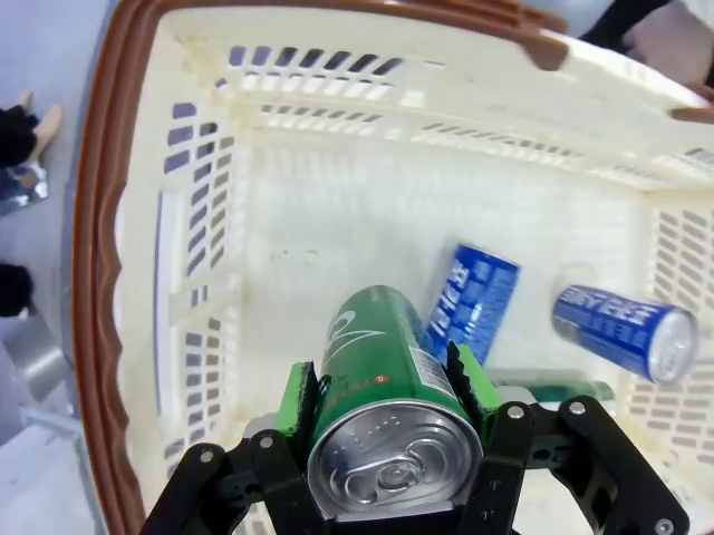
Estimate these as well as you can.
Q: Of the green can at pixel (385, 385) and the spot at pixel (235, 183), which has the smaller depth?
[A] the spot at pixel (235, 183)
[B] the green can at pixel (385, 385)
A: [B] the green can at pixel (385, 385)
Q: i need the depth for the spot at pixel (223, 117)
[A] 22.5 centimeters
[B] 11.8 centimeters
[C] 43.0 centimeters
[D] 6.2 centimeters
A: [A] 22.5 centimeters
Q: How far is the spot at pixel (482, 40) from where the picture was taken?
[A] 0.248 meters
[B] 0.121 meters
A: [B] 0.121 meters
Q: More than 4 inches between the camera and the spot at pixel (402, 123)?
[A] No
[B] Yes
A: [B] Yes
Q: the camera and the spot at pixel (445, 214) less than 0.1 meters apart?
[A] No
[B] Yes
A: [A] No
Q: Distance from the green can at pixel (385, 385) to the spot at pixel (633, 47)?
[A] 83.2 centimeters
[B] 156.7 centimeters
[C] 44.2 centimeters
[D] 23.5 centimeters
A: [C] 44.2 centimeters
